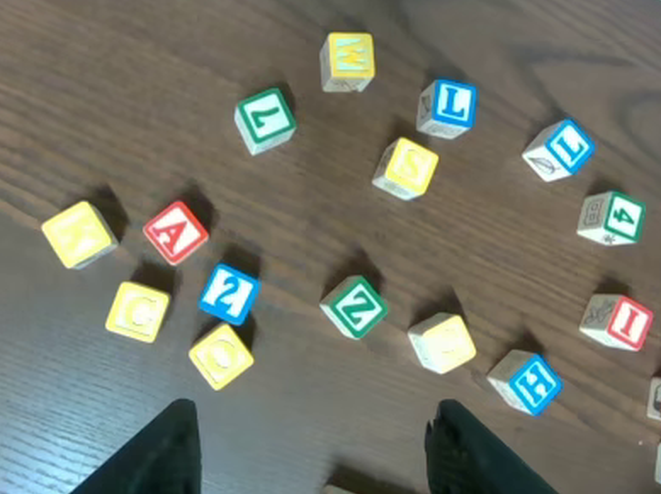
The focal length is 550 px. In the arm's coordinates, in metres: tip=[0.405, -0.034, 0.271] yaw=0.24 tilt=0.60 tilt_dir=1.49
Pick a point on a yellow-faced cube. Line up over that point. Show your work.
Yellow-faced cube: pixel (221, 355)
Spot straight below the gripper: (223, 335)
Gap right in the image ≈ -0.001 m
Gap up in the image ≈ -0.012 m
Image right, in the arm's axes = (cos(yaw), sin(yaw)) = (cos(0.24), sin(0.24)) = (0.971, 0.238)
Image up, in the arm's axes = (-sin(yaw), cos(yaw)) = (-0.238, 0.971)
Move = gap right × image right + gap up × image up = -0.001 × (0.971, 0.238) + (-0.012) × (-0.238, 0.971) = (0.002, -0.012) m
New position = tip + move = (0.405, -0.034) + (0.002, -0.012) = (0.407, -0.046) m
Length of the move = √(0.002² + (-0.012)²) = 0.012 m
Lined up before moving (within 0.02 m)? 0.012 < 0.02, so yes
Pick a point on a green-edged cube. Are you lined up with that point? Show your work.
Green-edged cube: pixel (265, 124)
Spot straight below the gripper: (223, 335)
Gap right in the image ≈ 0.023 m
Gap up in the image ≈ 0.133 m
Image right, in the arm's axes = (cos(yaw), sin(yaw)) = (cos(0.24), sin(0.24)) = (0.971, 0.238)
Image up, in the arm's axes = (-sin(yaw), cos(yaw)) = (-0.238, 0.971)
Move = gap right × image right + gap up × image up = 0.023 × (0.971, 0.238) + 0.133 × (-0.238, 0.971) = (-0.009, 0.135) m
New position = tip + move = (0.405, -0.034) + (-0.009, 0.135) = (0.396, 0.101) m
Length of the move = √((-0.009)² + 0.135²) = 0.135 m
Lined up (within 0.02 m)? 0.135 ≥ 0.02, so no
